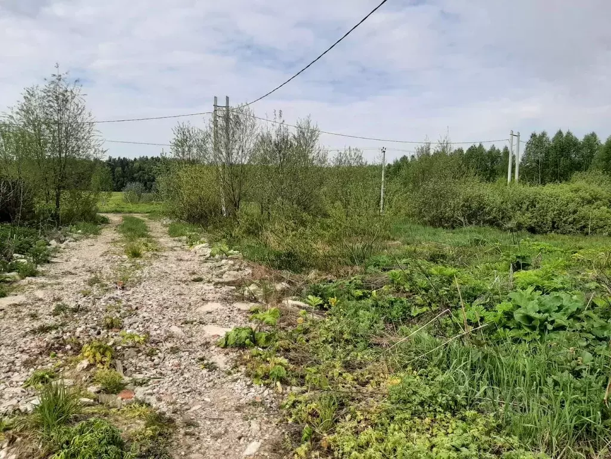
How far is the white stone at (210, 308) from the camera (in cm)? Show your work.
Opposite edges: (198, 311), (220, 304)
Physical span ≈ 32.2 cm
Apparent span = √((220 − 198)² + (311 − 304)²) = 23 px
Focal length ≈ 370 px
Distance = focal length × physical span ÷ apparent span = 370 × 32.2 ÷ 23 = 518.0 cm
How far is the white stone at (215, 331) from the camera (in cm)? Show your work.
Opposite edges: (202, 329), (230, 331)
Physical span ≈ 32.6 cm
Apparent span = √((230 − 202)² + (331 − 329)²) = 28 px
Distance = focal length × physical span ÷ apparent span = 370 × 32.6 ÷ 28 = 430.8 cm
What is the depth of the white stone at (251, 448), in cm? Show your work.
Opposite edges: (256, 440), (247, 456)
Physical span ≈ 12.1 cm
Apparent span = √((256 − 247)² + (456 − 440)²) = 18 px
Distance = focal length × physical span ÷ apparent span = 370 × 12.1 ÷ 18 = 248.7 cm
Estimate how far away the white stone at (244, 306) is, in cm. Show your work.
Opposite edges: (233, 305), (258, 307)
Physical span ≈ 35.1 cm
Apparent span = √((258 − 233)² + (307 − 305)²) = 25 px
Distance = focal length × physical span ÷ apparent span = 370 × 35.1 ÷ 25 = 519.5 cm
